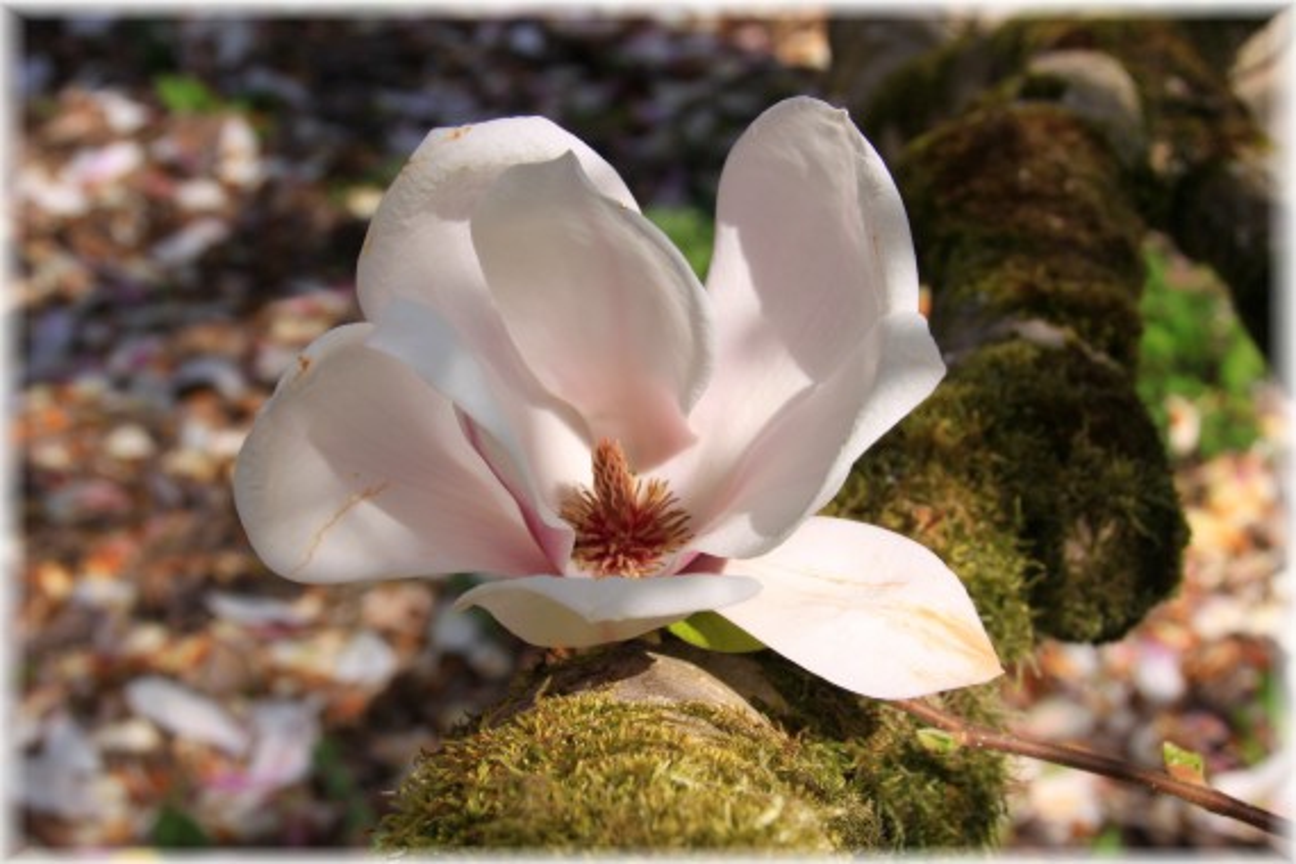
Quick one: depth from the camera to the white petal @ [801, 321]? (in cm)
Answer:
Close to 43.4 cm.
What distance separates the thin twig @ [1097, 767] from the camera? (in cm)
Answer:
Looks like 42.5 cm.
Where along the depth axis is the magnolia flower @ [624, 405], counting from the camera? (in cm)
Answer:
I'd say 44.1 cm.
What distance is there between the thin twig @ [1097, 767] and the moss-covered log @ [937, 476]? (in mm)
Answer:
It's about 81 mm.
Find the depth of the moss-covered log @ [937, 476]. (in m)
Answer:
Depth: 0.480 m.
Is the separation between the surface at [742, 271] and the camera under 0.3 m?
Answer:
No
